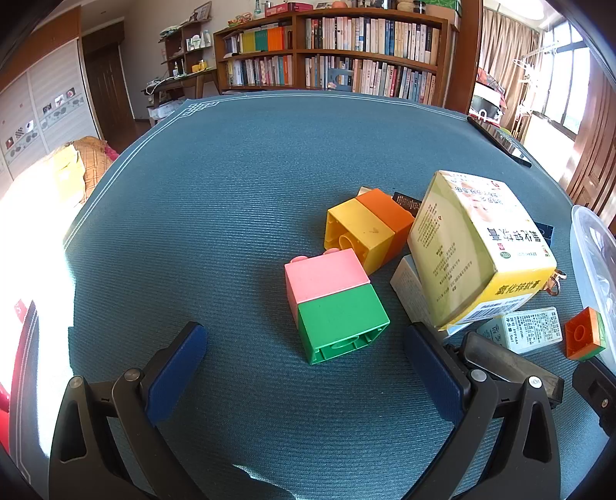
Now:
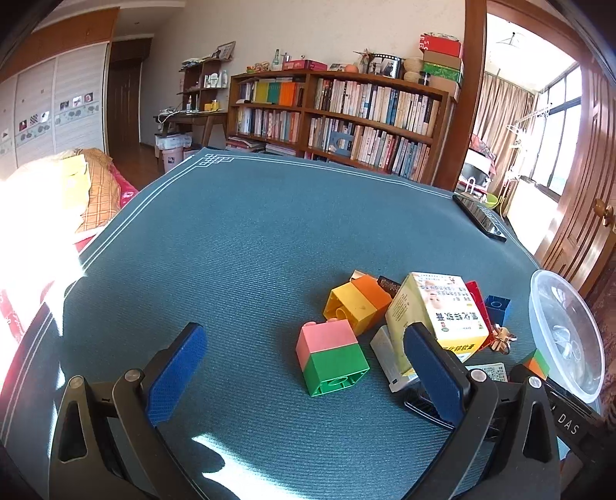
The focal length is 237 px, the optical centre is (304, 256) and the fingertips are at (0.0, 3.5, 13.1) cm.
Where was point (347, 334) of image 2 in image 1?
[354, 271]
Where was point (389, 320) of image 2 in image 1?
[414, 247]
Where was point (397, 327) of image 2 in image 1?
[426, 257]
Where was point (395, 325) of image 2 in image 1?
[423, 253]
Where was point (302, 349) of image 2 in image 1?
[291, 296]
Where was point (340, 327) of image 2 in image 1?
[342, 261]
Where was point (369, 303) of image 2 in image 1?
[383, 224]
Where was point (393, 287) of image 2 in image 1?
[414, 205]
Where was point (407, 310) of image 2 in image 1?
[439, 227]
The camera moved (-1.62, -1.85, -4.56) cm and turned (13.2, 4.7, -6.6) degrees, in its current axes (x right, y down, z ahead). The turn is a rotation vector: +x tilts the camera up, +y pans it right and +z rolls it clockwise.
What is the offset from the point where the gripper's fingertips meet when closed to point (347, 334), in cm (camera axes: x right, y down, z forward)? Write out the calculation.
Match in image 1: (354, 271)
Lens distortion: too large to triangulate
Depth by eye ≈ 14.0 cm
Right of the camera ≈ 2.7 cm
Down from the camera ≈ 4.8 cm
From the fingertips = (right, down, depth) - fingertips = (2.7, 4.8, 14.0) - (0.0, 3.5, 13.1) = (2.7, 1.3, 0.9) cm
Between the fingers? maybe
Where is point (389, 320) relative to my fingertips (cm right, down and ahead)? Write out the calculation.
Match in image 1: (414, 247)
Lens distortion: small
Without the rotation = (414, 247) rotated by (-13.2, -4.7, 6.6) degrees = (391, 313)
Shift in y = 313 - 320 = -7 px, too small to triangulate
Depth by eye ≈ 15.1 cm
Right of the camera ≈ 5.9 cm
Down from the camera ≈ 4.4 cm
From the fingertips = (right, down, depth) - fingertips = (5.9, 4.4, 15.1) - (0.0, 3.5, 13.1) = (5.9, 0.9, 2.0) cm
Between the fingers? no
